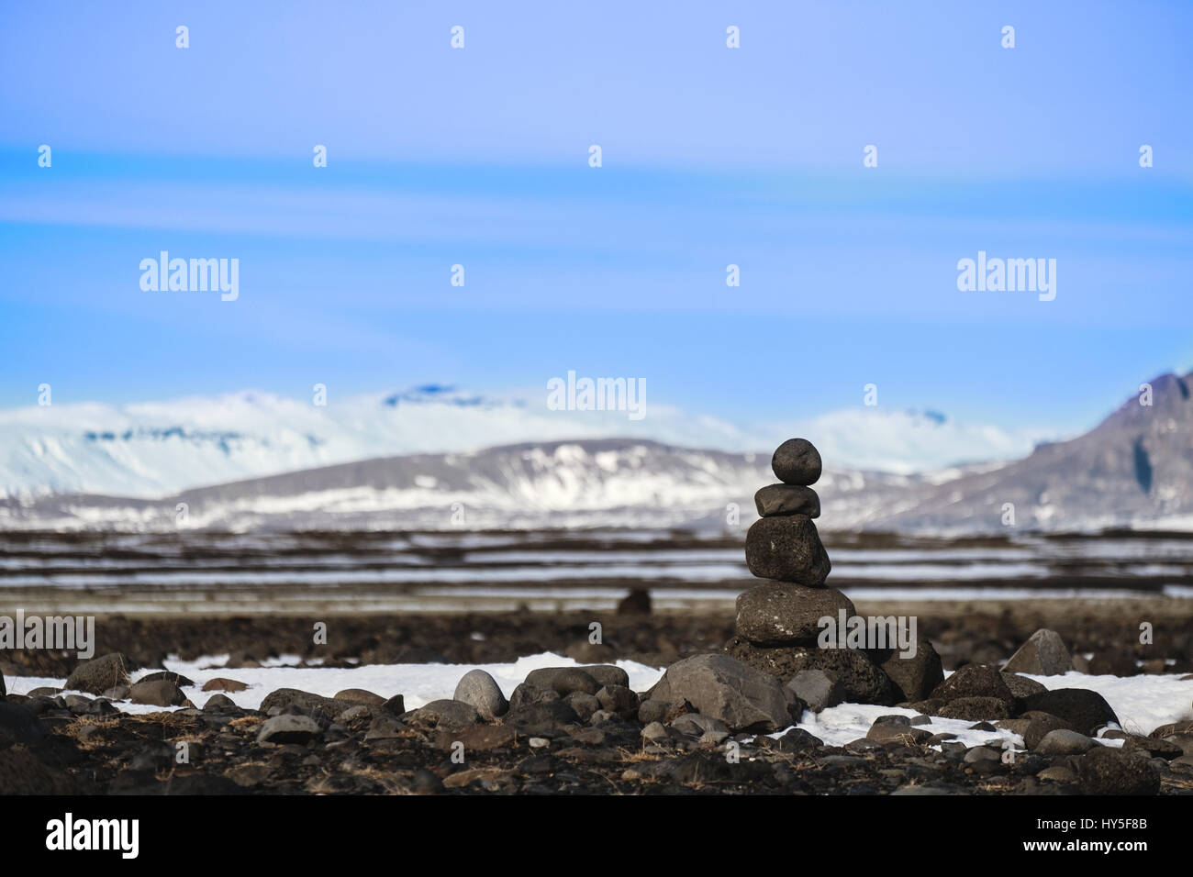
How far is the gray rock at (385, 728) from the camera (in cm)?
1441.0
